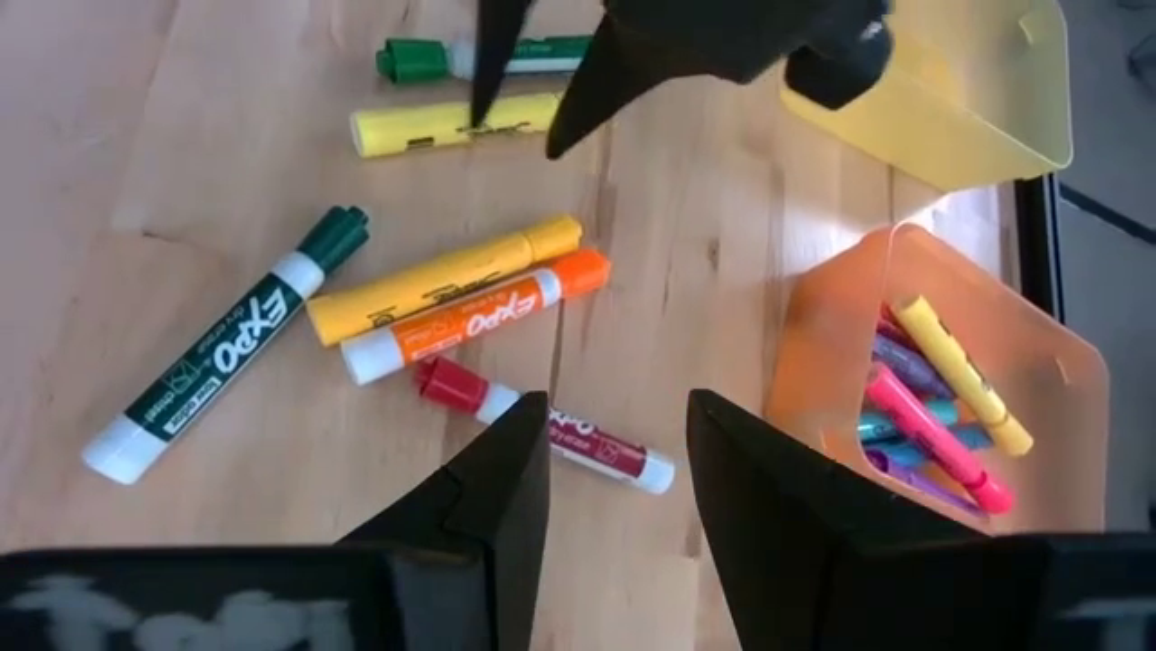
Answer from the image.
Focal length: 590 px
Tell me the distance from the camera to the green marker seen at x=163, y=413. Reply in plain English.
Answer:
The green marker seen at x=163, y=413 appears at a camera distance of 0.187 m.
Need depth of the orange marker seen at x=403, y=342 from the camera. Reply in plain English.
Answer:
From where the picture was taken, the orange marker seen at x=403, y=342 is about 0.222 m away.
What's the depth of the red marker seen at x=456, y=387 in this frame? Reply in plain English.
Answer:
From where the picture was taken, the red marker seen at x=456, y=387 is about 0.230 m away.
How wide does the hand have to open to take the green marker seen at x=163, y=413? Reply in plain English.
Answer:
The width of the green marker seen at x=163, y=413 is 0.017 m.
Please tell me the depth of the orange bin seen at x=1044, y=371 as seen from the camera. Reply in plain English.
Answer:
From the lens, the orange bin seen at x=1044, y=371 is about 0.355 m away.
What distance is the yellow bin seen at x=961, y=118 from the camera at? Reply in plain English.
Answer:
The distance from the camera to the yellow bin seen at x=961, y=118 is 0.324 m.
